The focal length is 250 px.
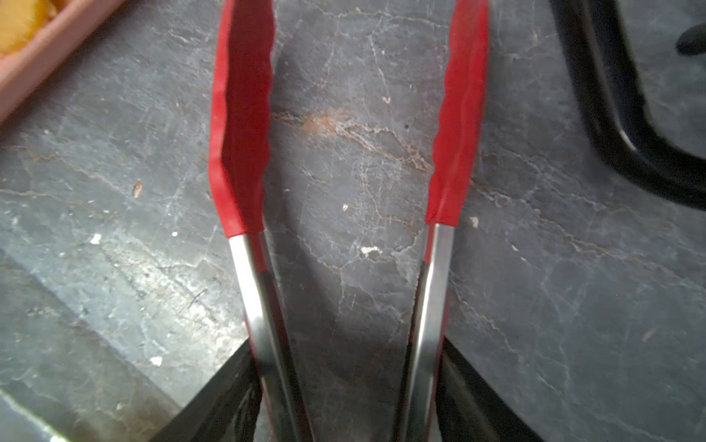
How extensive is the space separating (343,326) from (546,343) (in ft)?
0.281

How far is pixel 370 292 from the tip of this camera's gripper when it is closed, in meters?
0.024

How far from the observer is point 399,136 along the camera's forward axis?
11.0 cm

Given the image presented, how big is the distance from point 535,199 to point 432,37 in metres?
0.083

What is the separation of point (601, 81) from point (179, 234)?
182 millimetres

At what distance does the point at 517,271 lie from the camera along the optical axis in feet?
0.347

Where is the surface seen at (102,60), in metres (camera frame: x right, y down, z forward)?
(-0.106, -0.062, 0.107)

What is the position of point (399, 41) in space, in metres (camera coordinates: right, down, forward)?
(0.024, -0.074, 0.114)

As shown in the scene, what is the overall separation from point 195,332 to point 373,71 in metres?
0.128

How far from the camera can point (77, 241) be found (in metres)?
0.102

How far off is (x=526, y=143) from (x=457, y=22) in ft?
0.196

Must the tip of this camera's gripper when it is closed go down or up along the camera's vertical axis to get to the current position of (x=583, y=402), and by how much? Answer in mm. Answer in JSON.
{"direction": "down", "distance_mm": 22}

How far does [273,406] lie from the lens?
7.4 cm

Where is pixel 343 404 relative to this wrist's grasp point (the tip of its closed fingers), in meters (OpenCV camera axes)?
(-0.002, 0.021, 0.004)

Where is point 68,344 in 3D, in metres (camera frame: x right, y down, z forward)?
(-0.111, 0.048, 0.098)

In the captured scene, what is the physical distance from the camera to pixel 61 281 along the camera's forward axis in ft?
0.329

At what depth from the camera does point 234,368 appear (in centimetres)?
7.0

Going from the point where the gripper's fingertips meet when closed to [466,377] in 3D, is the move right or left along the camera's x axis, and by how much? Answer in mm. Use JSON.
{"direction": "right", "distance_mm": 31}

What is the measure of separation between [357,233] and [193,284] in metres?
0.070

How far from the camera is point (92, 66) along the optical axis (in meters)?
0.106

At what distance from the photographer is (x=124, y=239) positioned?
0.102m

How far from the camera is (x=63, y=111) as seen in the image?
0.105 meters
